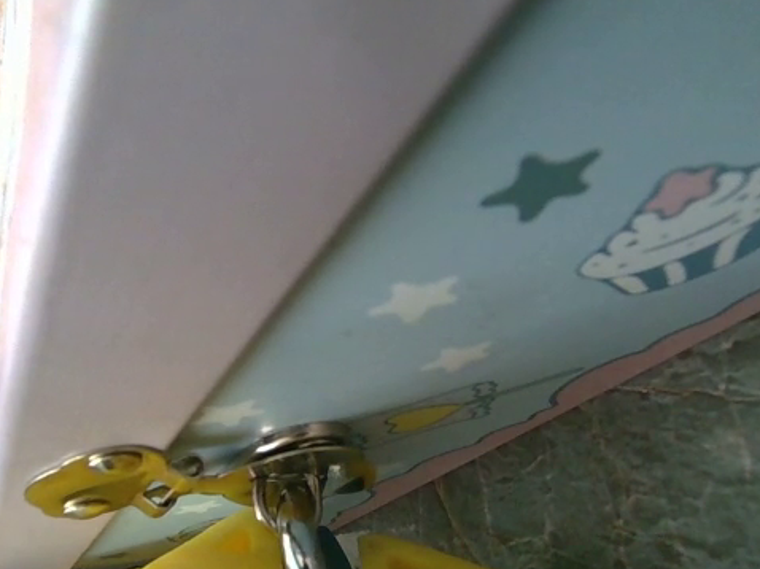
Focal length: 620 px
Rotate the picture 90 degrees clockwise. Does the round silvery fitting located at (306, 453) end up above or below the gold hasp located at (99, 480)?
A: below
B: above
A
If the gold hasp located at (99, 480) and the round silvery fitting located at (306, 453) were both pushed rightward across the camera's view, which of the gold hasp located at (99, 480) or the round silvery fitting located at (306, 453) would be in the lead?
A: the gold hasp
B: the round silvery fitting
B
